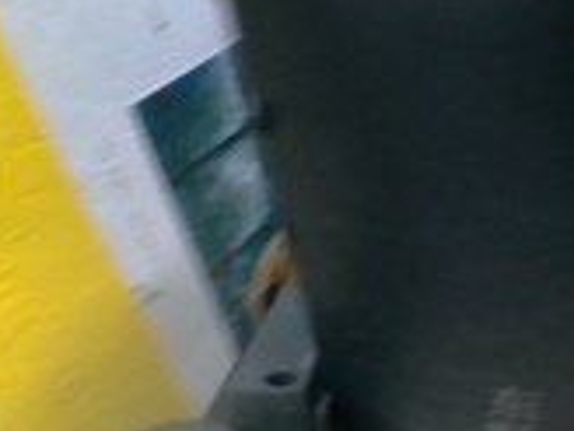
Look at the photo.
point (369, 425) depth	7.4 centimetres
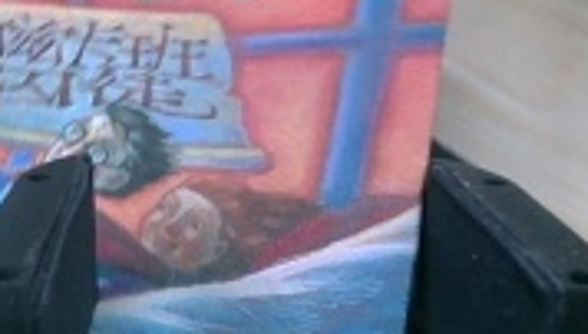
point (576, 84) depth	18.8 centimetres
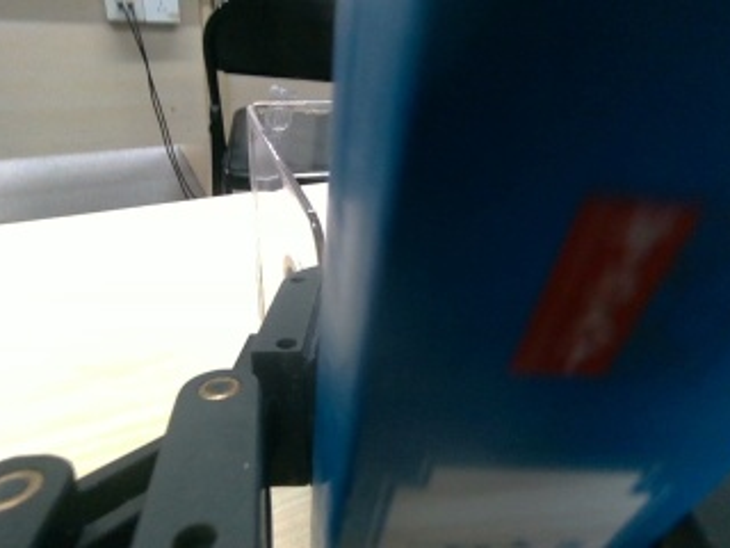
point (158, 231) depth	40.8 centimetres
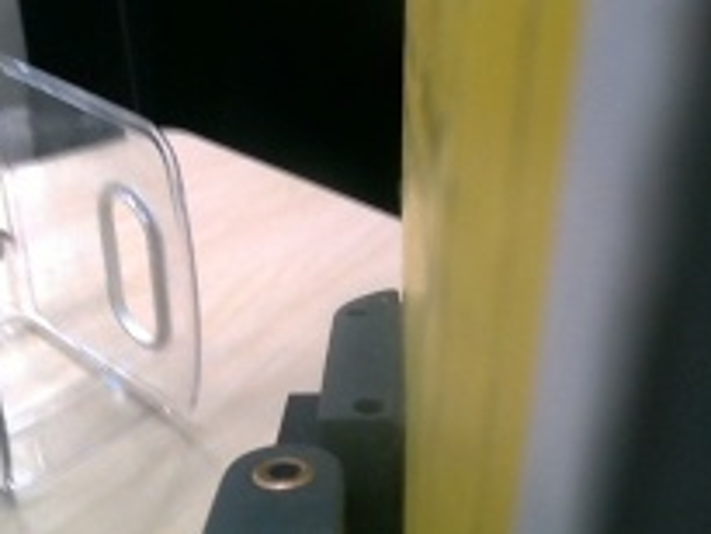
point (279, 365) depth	41.5 centimetres
